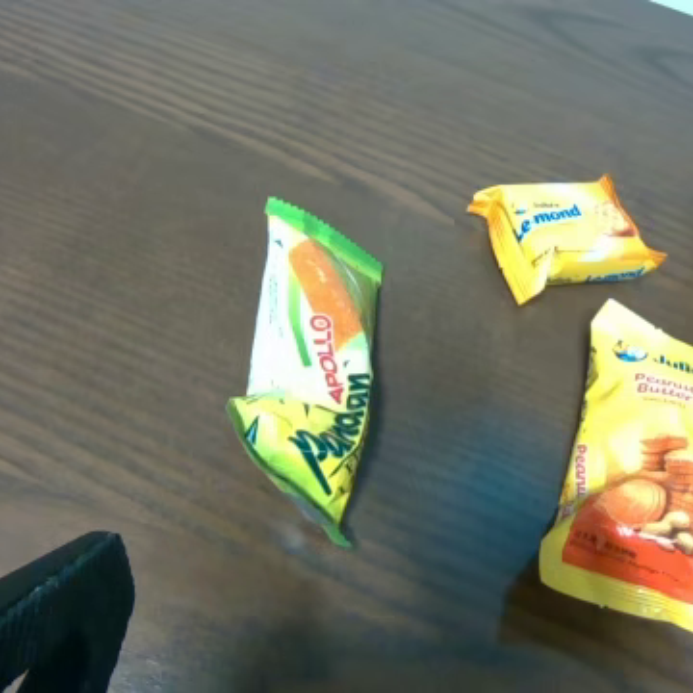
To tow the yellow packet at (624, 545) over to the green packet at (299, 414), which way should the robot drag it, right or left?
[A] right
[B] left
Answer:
B
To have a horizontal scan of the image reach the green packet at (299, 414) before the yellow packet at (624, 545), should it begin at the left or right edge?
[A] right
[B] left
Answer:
B
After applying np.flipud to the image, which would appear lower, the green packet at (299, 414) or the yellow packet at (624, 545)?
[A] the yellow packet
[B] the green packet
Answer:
B
